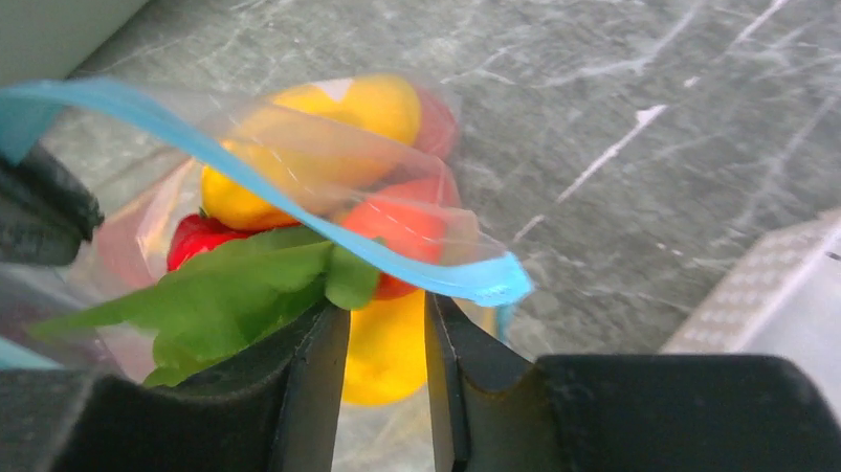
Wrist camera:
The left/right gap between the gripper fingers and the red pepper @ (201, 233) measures 81 mm to the left.
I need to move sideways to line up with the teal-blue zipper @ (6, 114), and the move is 61 mm to the left.
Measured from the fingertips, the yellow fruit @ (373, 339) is 54 mm away.
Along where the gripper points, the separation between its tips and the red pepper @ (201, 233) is 44 mm.
